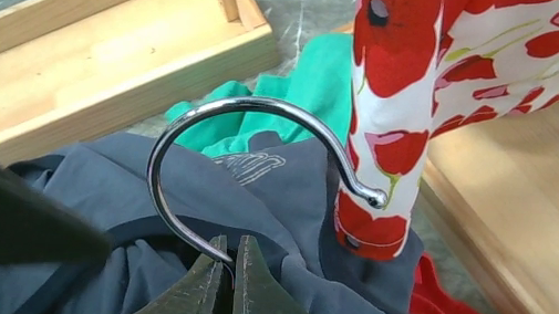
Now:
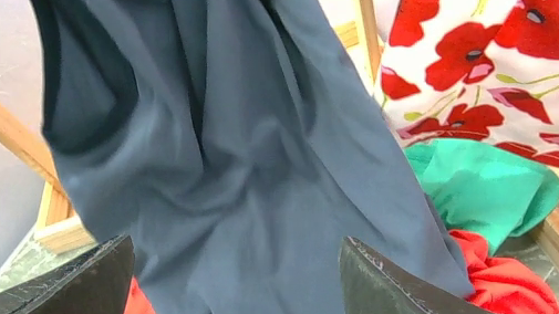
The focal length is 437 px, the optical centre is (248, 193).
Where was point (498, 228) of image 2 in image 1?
hidden
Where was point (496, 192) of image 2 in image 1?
hidden
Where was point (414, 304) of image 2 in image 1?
on the gripper
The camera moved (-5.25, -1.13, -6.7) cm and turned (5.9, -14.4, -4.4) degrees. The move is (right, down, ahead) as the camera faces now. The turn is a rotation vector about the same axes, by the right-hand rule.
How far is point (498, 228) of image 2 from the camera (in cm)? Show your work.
Same point in image 1: hidden, so can't triangulate
Estimated depth ≈ 39.1 cm
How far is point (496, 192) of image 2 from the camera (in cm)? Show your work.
Same point in image 1: hidden, so can't triangulate
Estimated depth ≈ 41.0 cm
